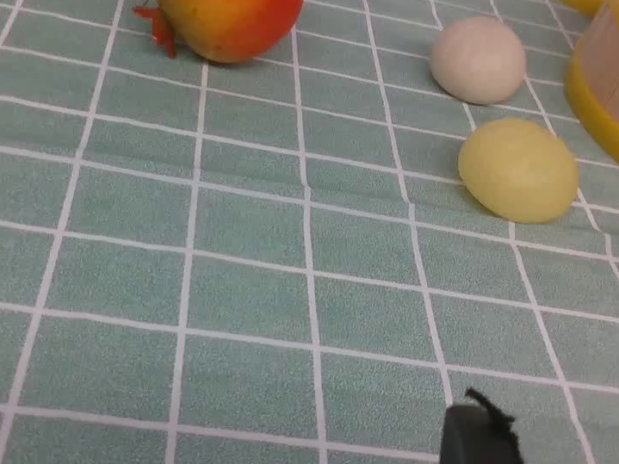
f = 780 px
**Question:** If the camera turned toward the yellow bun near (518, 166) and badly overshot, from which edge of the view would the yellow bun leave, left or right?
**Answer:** left

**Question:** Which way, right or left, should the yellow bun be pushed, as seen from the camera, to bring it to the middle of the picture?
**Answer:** left

